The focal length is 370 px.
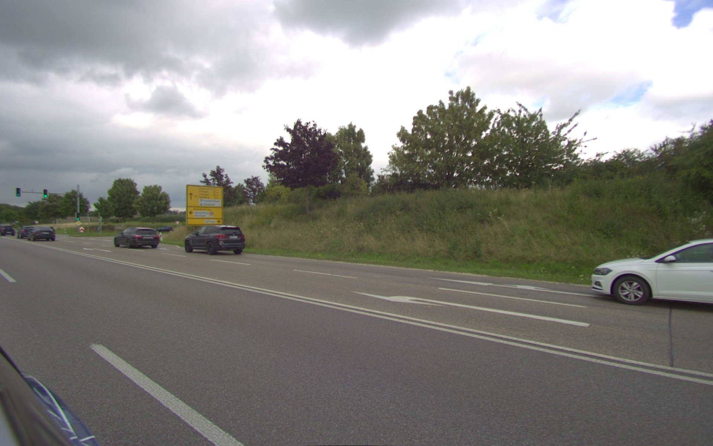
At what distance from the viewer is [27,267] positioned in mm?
13617

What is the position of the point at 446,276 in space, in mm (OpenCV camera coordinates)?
(3282, 1811, 12651)

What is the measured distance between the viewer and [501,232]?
1745 cm

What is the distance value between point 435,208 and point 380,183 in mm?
10972

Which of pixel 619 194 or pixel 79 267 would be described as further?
pixel 619 194

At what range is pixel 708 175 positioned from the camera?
13.9 m

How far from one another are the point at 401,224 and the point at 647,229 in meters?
11.5

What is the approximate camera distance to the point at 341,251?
22179 mm

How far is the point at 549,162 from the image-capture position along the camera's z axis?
2309cm

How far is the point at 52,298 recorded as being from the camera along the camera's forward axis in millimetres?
7696

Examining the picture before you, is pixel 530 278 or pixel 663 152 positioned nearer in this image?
pixel 530 278

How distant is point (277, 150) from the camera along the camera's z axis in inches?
1199

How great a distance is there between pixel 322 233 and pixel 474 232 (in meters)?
10.5

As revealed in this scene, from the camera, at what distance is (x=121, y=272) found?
12.3 metres

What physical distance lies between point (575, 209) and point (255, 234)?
23663 mm

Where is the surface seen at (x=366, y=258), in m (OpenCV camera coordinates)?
(0.85, 1.91, 19.94)

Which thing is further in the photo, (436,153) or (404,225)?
(436,153)

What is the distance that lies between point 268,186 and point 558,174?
38.9 meters

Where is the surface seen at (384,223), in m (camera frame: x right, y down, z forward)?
(2.08, 0.12, 23.13)

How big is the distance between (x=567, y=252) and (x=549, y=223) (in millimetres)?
2500

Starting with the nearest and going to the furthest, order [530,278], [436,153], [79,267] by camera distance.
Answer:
[530,278] < [79,267] < [436,153]

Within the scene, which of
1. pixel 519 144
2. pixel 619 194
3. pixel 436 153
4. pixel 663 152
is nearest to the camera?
pixel 619 194

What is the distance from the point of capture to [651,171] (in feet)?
63.5
